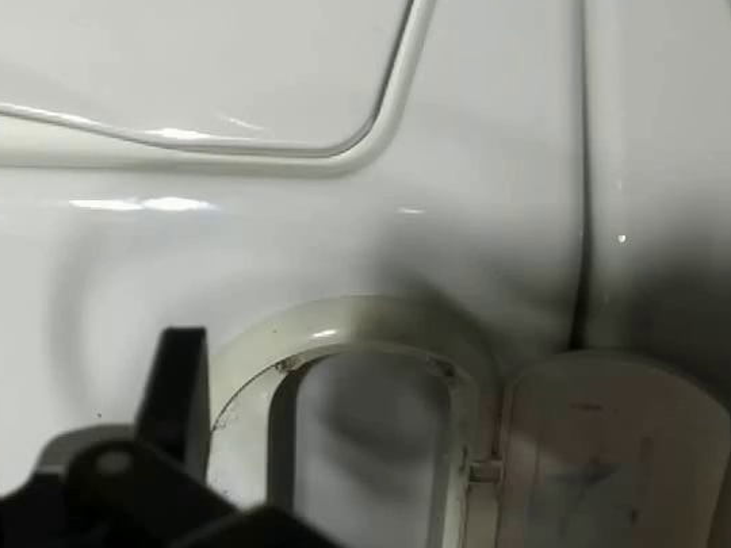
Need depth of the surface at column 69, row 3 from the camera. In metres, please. Around 0.411 metres.
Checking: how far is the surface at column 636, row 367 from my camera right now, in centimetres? Somewhere near 41.9 centimetres.
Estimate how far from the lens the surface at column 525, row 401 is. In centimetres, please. The camera is 42.7 centimetres from the surface at column 525, row 401.
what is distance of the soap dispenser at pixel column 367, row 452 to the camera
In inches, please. Around 17.7 inches.
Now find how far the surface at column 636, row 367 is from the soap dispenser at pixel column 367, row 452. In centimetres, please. My estimate is 12.2 centimetres.
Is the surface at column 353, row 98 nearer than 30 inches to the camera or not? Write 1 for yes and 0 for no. 1
